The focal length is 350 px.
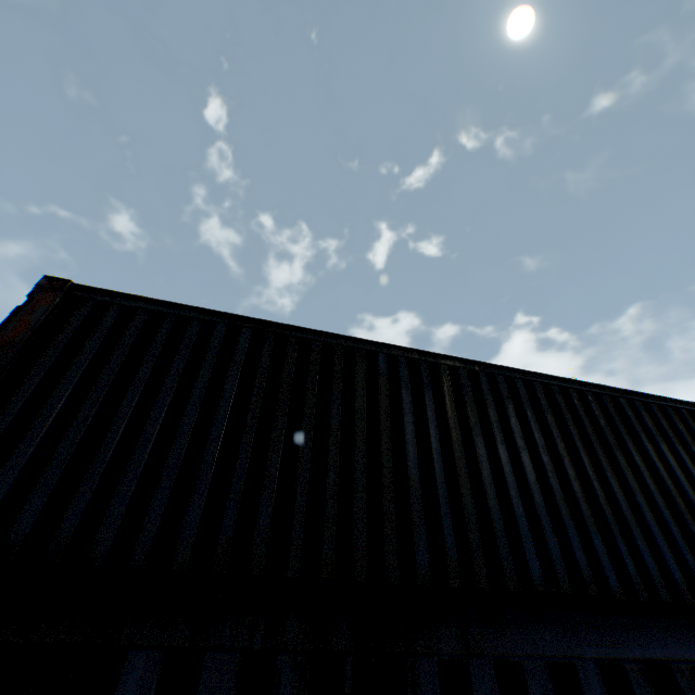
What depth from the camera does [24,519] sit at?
2.67 meters

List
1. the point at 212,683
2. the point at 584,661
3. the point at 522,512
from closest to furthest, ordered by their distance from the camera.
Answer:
the point at 212,683 < the point at 584,661 < the point at 522,512

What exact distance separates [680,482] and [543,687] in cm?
457

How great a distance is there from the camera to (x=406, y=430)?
13.2 feet

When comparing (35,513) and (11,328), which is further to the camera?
(11,328)

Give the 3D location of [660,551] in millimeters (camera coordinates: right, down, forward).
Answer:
(3515, 2284, 3898)

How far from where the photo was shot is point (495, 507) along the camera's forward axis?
3.72m

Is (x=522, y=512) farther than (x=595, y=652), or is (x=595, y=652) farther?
(x=522, y=512)

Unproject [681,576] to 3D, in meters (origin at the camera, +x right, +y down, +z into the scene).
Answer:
(3.63, 2.48, 3.77)

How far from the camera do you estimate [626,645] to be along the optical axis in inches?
72.7

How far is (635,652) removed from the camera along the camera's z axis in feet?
6.03

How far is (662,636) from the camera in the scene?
1.92 metres

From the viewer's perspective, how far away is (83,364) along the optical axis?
11.6 ft

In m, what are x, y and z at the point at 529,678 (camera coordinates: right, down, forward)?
(0.87, 1.58, 1.66)

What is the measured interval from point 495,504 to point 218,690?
318cm

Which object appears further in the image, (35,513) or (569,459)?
(569,459)

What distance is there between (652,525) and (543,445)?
55.7 inches

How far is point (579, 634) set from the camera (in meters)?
1.82

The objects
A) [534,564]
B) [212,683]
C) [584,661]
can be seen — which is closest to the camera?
[212,683]

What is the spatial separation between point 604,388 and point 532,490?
256 cm

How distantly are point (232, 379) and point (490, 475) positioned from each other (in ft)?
10.2

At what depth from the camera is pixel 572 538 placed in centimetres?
373

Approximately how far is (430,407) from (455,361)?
0.97 meters
